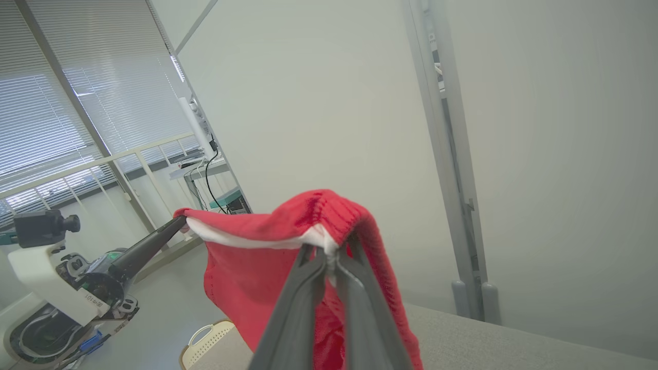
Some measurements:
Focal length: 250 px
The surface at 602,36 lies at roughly 0.278 m from the camera.
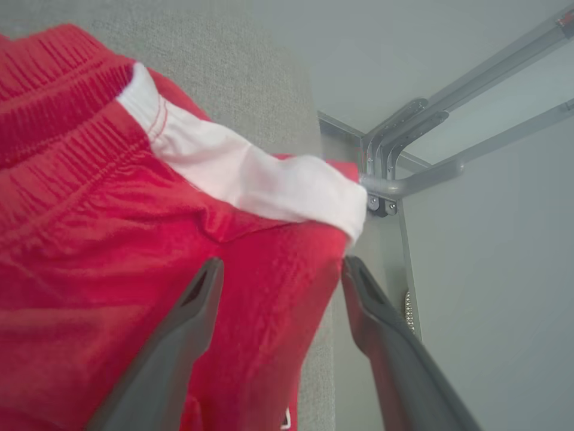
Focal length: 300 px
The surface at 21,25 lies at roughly 0.163 m from the camera.
